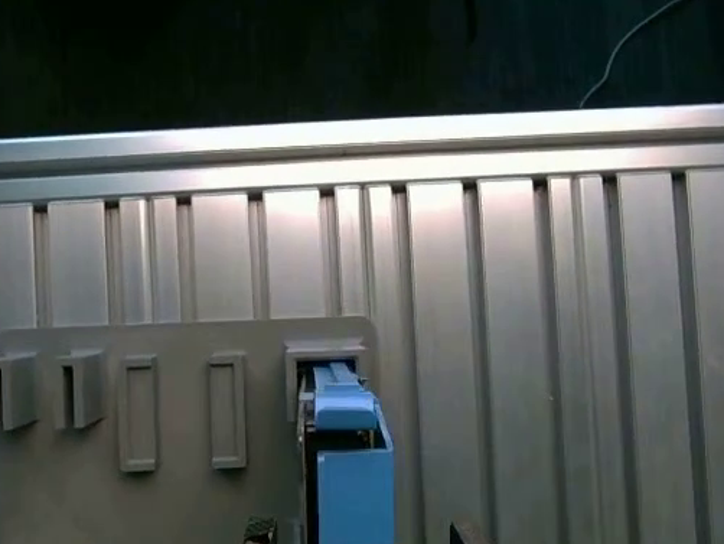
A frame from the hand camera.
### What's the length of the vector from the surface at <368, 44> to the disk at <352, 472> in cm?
roughly 111.1 centimetres

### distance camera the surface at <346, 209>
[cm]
roughly 31.6 centimetres

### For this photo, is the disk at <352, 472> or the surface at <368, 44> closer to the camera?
the disk at <352, 472>

